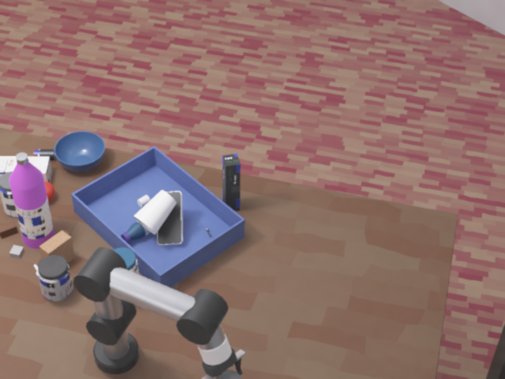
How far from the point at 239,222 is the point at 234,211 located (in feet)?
0.44

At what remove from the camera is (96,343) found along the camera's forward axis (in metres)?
2.38

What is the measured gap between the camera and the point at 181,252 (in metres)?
2.64

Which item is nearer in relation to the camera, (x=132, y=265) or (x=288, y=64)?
(x=132, y=265)

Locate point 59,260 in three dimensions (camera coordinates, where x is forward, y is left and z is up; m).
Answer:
(2.482, 0.503, -0.186)

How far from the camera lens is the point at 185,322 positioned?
83.38 inches

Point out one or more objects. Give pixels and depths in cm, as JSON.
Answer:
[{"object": "jar", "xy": [54, 278], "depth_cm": 244.9}]

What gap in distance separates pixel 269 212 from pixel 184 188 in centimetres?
26.7

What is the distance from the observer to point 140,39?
4736mm

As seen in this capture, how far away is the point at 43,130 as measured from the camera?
4.25m

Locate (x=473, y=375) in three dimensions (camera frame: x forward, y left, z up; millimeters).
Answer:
(3383, -787, -661)

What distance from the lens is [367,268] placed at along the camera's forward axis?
2.61 meters

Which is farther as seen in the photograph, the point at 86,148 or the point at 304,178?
the point at 304,178

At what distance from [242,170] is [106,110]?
2.411ft

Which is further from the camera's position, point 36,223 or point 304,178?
point 304,178

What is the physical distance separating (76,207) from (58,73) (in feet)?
6.47

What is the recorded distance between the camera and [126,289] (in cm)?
214.0

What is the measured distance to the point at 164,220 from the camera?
2.62 meters
